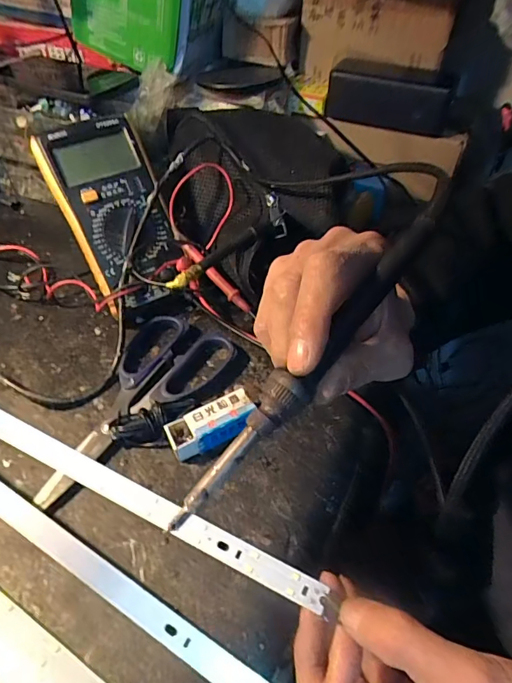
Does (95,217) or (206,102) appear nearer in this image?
(95,217)

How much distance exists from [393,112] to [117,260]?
325mm

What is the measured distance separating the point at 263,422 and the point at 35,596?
0.167 m

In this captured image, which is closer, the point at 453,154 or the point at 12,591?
the point at 12,591

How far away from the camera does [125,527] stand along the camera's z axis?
0.265 metres

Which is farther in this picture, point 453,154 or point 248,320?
point 453,154

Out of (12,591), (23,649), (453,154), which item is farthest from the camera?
(453,154)

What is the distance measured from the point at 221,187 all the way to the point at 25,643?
1.190ft

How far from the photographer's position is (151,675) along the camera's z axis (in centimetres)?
21.5

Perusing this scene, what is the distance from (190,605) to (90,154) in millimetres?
346

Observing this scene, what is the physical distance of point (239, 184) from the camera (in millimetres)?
383

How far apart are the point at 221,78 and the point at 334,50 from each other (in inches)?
5.27

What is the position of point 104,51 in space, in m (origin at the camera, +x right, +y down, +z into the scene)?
(-0.168, -0.322, 0.491)

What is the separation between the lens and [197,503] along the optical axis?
0.624 feet

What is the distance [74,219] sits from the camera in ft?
1.174

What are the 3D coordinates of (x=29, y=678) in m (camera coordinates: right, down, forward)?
(-0.105, 0.157, 0.206)

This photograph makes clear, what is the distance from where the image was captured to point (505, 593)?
35.7 centimetres

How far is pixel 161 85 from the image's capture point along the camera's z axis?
1.515 feet

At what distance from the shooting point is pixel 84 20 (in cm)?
46.8

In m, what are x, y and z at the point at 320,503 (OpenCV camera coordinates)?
(0.041, 0.104, 0.283)

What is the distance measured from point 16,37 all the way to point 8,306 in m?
0.418

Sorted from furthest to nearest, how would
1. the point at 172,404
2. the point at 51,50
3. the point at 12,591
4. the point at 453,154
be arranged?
1. the point at 51,50
2. the point at 453,154
3. the point at 172,404
4. the point at 12,591

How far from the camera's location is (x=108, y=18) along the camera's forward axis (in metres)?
0.458
